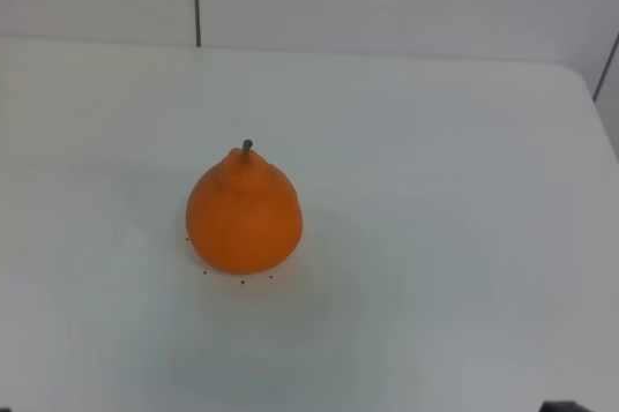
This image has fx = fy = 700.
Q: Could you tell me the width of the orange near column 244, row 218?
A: around 7.9 cm
